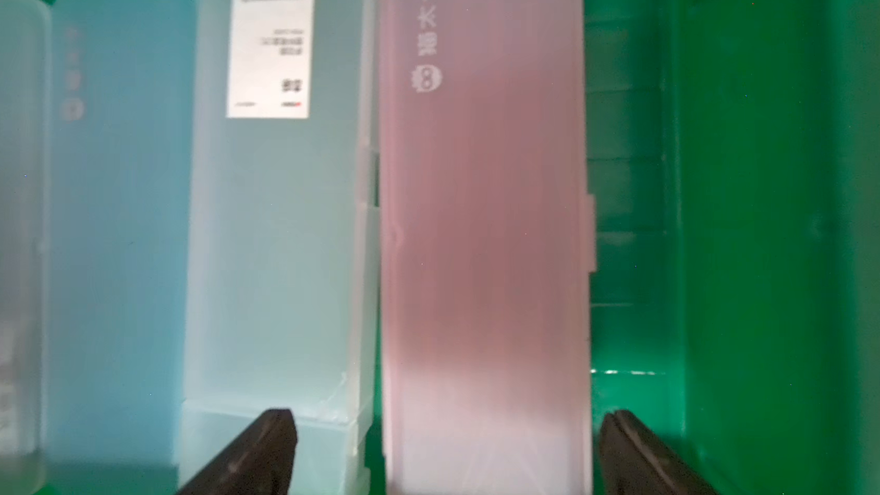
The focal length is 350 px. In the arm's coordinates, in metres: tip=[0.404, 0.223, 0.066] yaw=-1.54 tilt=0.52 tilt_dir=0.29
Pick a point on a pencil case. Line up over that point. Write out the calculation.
Pencil case: pixel (485, 245)
Spot straight below the gripper: (472, 386)
Gap right in the image ≈ 0.004 m
Gap up in the image ≈ 0.048 m
Image right, in the arm's axes = (cos(yaw), sin(yaw)) = (cos(-1.54), sin(-1.54)) = (0.031, -1.000)
Image up, in the arm's axes = (-sin(yaw), cos(yaw)) = (1.000, 0.031)
Move = gap right × image right + gap up × image up = 0.004 × (0.031, -1.000) + 0.048 × (1.000, 0.031) = (0.048, -0.003) m
Target = tip + move = (0.404, 0.223) + (0.048, -0.003) = (0.452, 0.220) m
Distance to move = √(0.048² + (-0.003)²) = 0.048 m
Lined up to begin with (within 0.02 m)? 0.048 ≥ 0.02, so no
